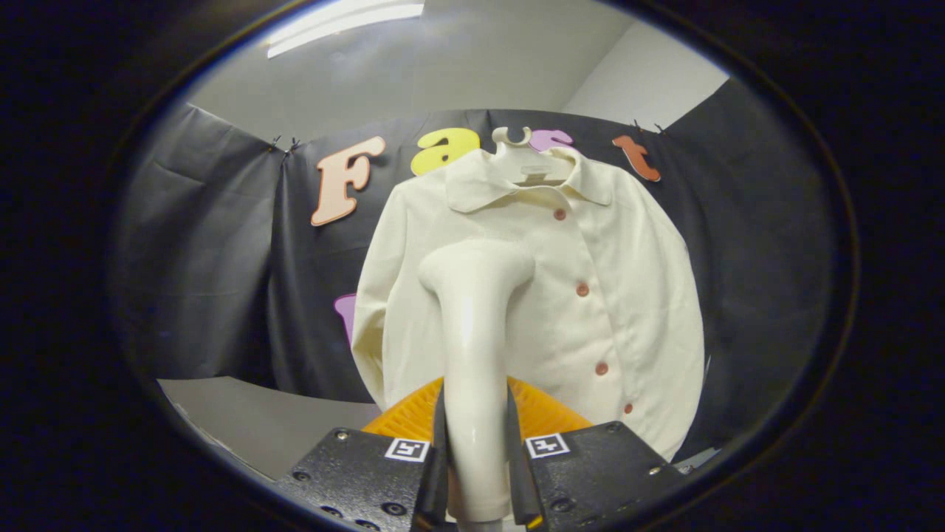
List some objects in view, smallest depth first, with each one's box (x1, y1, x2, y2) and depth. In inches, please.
- cream button jacket: [352, 148, 704, 460], 8.8 in
- white clothes hanger: [489, 127, 574, 185], 11.9 in
- purple letter: [334, 294, 356, 345], 22.6 in
- orange letter: [311, 136, 385, 226], 24.6 in
- yellow letter: [410, 128, 480, 176], 26.5 in
- purple letter: [529, 130, 573, 152], 28.1 in
- orange letter: [613, 135, 661, 182], 28.7 in

